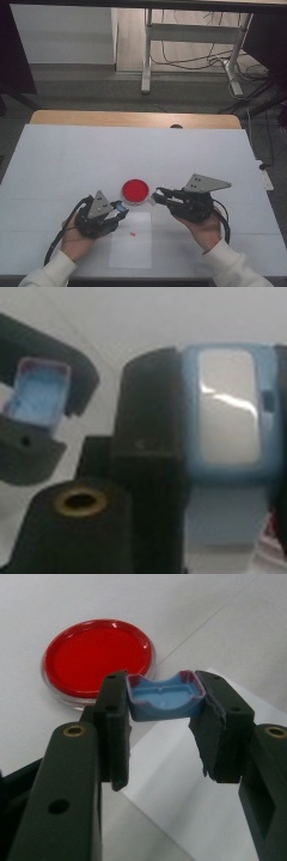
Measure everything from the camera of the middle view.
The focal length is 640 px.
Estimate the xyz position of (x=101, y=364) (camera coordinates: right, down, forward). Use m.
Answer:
(-0.021, -0.033, 0.313)

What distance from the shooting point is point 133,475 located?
76mm

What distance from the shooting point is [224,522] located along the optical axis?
96mm

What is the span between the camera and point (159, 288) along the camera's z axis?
351 millimetres

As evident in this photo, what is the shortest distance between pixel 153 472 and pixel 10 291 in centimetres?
31.8

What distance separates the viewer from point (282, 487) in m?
0.09

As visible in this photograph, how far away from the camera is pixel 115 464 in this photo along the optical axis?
7.5 cm

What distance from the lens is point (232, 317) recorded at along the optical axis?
324mm

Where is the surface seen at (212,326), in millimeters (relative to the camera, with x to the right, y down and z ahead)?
(35, -53, 321)

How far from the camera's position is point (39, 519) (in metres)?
0.07

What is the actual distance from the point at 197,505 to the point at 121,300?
27.0cm

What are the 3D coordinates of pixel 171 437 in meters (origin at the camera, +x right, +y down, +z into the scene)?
(0.003, 0.001, 0.078)

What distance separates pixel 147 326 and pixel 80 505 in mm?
263

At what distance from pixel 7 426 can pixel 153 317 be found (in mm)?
167

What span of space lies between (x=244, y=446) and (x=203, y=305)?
0.26m

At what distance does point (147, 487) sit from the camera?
0.249 feet

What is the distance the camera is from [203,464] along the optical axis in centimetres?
8.8
